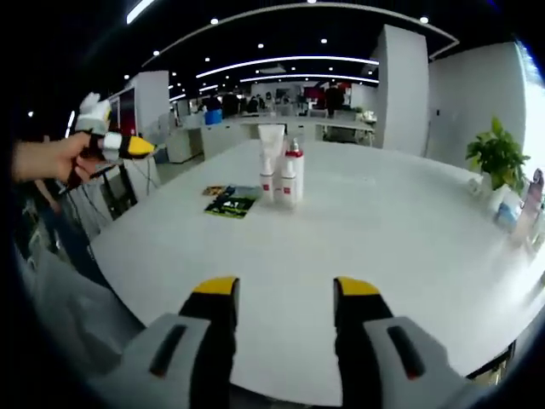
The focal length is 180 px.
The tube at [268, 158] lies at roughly 0.39 m from the camera.
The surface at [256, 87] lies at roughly 5.10 m from the camera.
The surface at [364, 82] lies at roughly 4.47 m from the camera.
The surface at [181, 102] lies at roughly 4.23 m from the camera.
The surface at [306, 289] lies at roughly 0.23 m from the camera.
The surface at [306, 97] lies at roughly 4.40 m from the camera.
